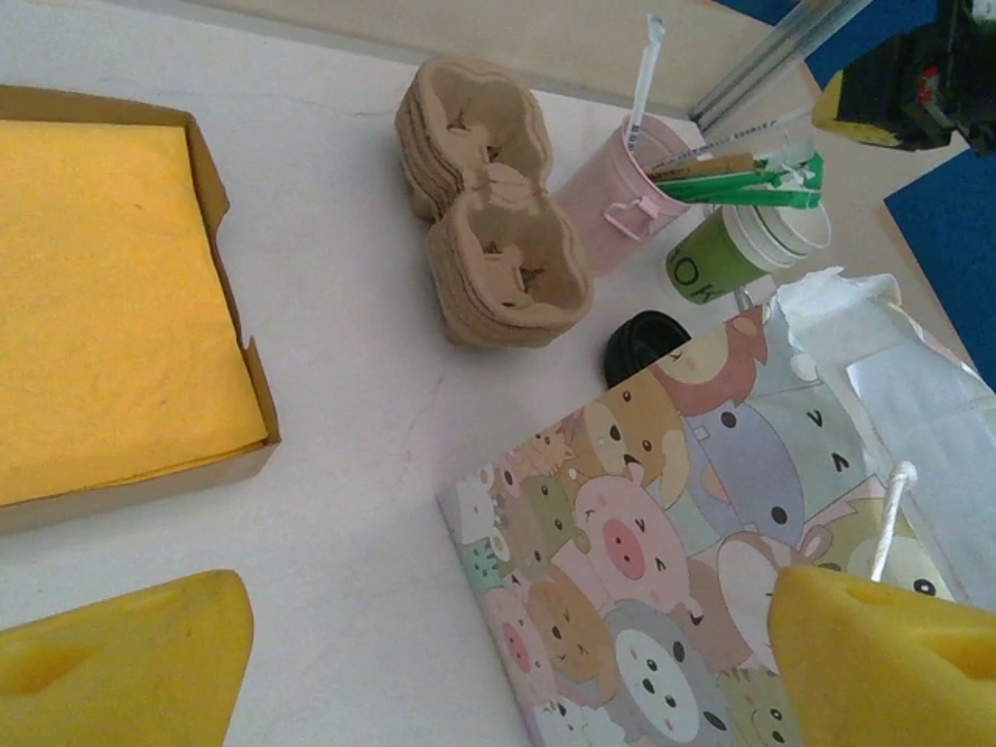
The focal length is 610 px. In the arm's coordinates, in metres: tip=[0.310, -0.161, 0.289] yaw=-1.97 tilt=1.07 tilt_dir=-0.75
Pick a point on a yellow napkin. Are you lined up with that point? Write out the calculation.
Yellow napkin: at (126, 385)
Spot straight below the gripper: (213, 680)
Offset right in the image ≈ -0.074 m
Offset up in the image ≈ 0.131 m
Image right, in the arm's axes = (cos(yaw), sin(yaw)) = (cos(-1.97), sin(-1.97)) = (-0.389, -0.921)
Image up, in the arm's axes = (-sin(yaw), cos(yaw)) = (0.921, -0.389)
Move = offset right × image right + offset up × image up = -0.074 × (-0.389, -0.921) + 0.131 × (0.921, -0.389) = (0.149, 0.017) m
New position = tip + move = (0.310, -0.161) + (0.149, 0.017) = (0.459, -0.144) m
Length of the move = √(0.149² + 0.017²) = 0.150 m
Lined up (within 0.02 m)? 0.150 ≥ 0.02, so no
